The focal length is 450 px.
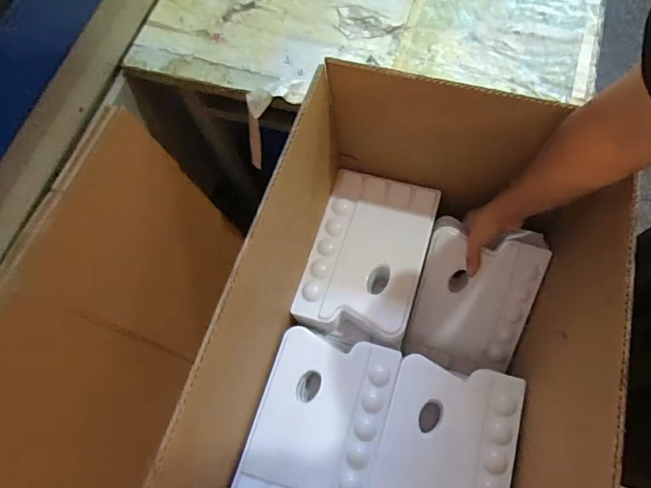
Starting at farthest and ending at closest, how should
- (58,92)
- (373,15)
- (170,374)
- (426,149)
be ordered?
(170,374), (373,15), (58,92), (426,149)

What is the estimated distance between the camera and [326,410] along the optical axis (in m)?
0.573

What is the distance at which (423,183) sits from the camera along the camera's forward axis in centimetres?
66.8

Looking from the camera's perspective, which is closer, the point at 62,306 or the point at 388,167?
the point at 388,167

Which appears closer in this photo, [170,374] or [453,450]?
[453,450]

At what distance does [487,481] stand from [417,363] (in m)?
0.161

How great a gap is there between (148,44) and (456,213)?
62.2cm

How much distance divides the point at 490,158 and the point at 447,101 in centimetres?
10.4

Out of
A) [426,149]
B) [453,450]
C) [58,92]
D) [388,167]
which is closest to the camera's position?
[453,450]

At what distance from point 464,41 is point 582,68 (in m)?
0.199

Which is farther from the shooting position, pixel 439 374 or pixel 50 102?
pixel 50 102

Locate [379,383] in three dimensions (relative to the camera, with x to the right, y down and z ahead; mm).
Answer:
(72, 185, 584)

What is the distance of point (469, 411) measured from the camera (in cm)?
56.3

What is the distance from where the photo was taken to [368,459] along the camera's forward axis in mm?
549

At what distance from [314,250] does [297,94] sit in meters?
0.281

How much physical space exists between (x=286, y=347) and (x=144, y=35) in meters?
0.639

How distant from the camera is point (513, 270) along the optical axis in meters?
0.621

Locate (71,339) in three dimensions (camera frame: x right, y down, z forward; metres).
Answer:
(-0.447, 0.169, 0.810)

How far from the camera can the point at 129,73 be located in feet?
2.726

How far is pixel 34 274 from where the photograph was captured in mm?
735

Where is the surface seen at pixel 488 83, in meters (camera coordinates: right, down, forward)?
(0.272, -0.265, 0.744)

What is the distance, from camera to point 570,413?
57.5 cm

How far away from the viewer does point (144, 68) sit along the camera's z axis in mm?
823
